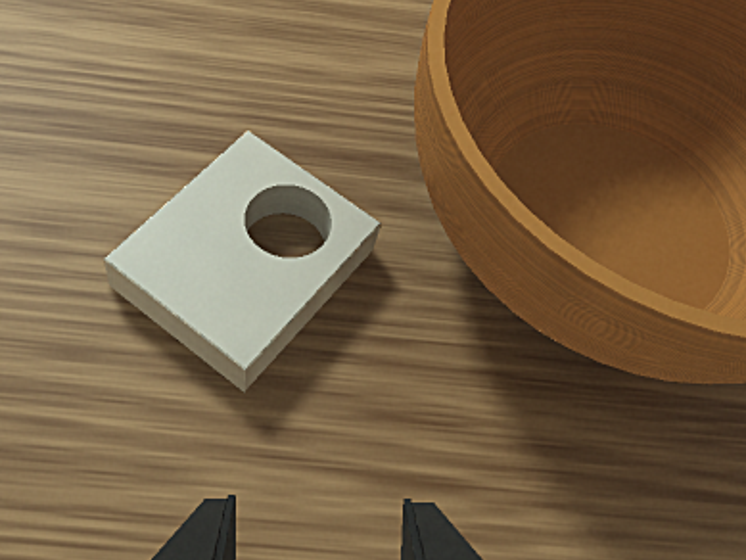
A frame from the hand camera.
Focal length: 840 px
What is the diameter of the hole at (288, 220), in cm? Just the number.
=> 3
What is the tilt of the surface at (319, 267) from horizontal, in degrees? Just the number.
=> 0
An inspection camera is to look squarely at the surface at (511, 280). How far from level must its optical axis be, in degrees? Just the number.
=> 10
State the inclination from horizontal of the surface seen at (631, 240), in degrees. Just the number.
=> 0
